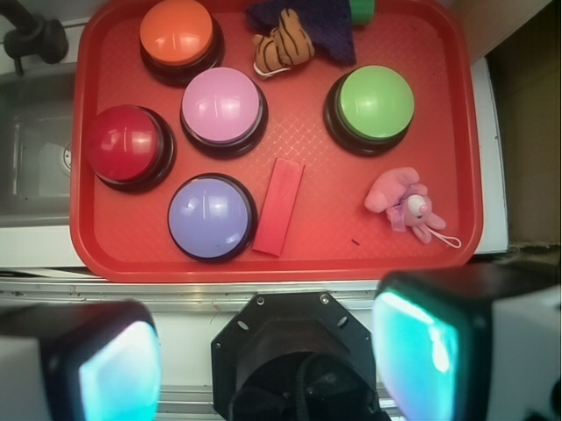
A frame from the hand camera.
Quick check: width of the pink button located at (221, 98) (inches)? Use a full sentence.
The physical width of the pink button located at (221, 98) comes out to 2.8 in.
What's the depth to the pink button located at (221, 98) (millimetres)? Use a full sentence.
The camera is separated from the pink button located at (221, 98) by 259 mm.
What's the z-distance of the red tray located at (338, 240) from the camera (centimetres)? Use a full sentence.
The red tray located at (338, 240) is at a depth of 29.1 cm.
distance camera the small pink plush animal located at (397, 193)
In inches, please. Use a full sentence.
The small pink plush animal located at (397, 193) appears at a camera distance of 10.3 in.
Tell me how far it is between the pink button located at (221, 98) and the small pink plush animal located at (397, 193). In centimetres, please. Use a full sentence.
The actual distance between the pink button located at (221, 98) and the small pink plush animal located at (397, 193) is close to 18.1 cm.
